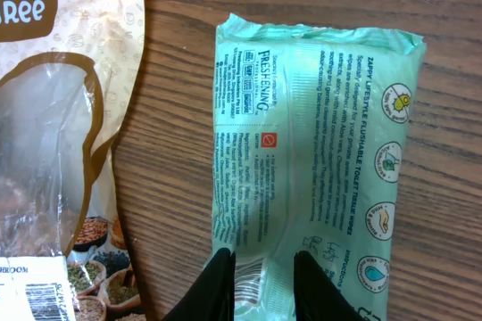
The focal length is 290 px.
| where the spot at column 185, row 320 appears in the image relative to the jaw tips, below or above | below |
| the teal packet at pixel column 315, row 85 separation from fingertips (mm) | 60 |
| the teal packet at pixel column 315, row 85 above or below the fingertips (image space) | above |
